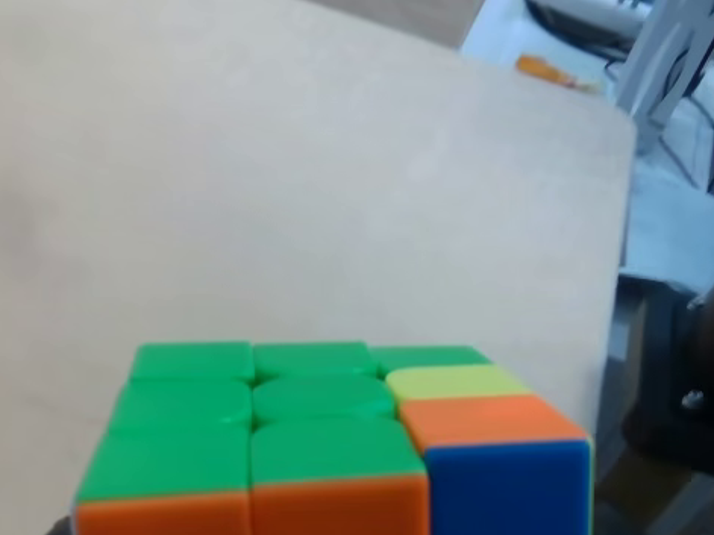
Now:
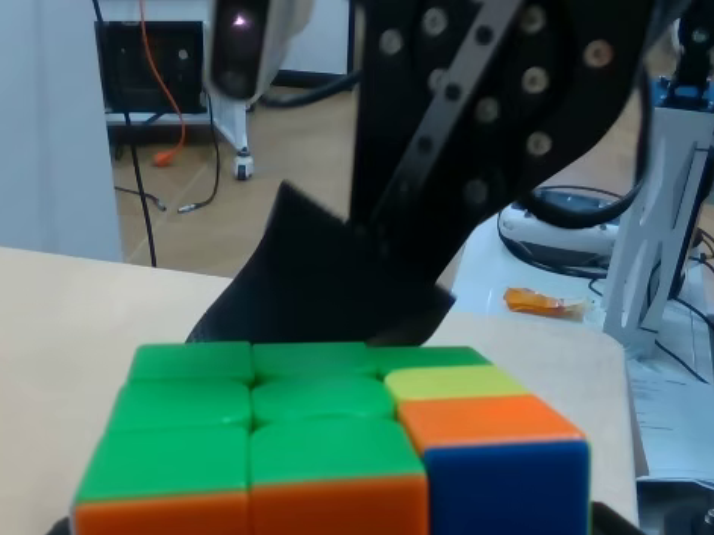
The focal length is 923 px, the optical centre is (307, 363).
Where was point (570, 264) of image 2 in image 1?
[591, 41]
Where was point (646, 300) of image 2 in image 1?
[662, 90]
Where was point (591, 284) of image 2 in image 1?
[608, 66]
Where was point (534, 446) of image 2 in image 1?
on the gripper
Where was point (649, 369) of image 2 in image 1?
[646, 164]
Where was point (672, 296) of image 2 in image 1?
[687, 93]
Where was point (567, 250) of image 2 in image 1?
[591, 25]
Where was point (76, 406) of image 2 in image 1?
[50, 86]
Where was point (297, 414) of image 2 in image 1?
moved
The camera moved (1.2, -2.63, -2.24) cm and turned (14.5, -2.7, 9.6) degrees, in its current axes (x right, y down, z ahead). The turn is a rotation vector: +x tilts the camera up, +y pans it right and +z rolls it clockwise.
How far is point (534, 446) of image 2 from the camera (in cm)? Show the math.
Match in image 1: it moves with the camera, so can't triangulate
Depth by eye: about 9.4 cm
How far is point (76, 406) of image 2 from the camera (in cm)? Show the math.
Match in image 1: (50, 86)
Lens distortion: small
Corrected for the turn = (50, 86) rotated by (-14.5, 2.7, -9.6) degrees = (83, 369)
Shift in y = 369 - 406 = -37 px
Pixels from centre = 369 - 363 = 6 px
Depth = (focal length * move down - pixels from centre * move ahead) / shift = (923 * (-2.63) - 6 * (-2.24)) / (-37) = (-2427.49 - (-13.44)) / (-37) = -2414.05 / (-37) = 65.2 cm
